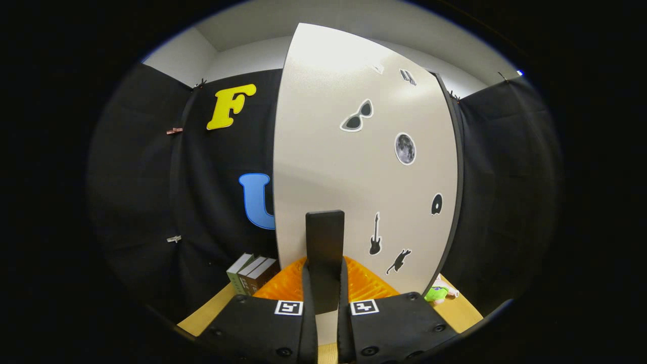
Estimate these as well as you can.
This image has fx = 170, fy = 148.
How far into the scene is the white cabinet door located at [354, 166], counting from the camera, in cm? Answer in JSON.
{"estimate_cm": 16.4}

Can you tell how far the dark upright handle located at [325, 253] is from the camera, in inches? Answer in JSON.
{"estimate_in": 4.9}

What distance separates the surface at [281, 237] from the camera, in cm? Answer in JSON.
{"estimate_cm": 13.7}

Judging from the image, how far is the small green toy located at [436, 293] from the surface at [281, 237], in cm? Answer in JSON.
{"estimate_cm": 50.4}

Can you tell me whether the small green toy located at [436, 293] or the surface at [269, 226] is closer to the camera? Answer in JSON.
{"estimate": "small green toy located at [436, 293]"}

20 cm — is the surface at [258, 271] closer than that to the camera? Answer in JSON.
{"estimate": false}

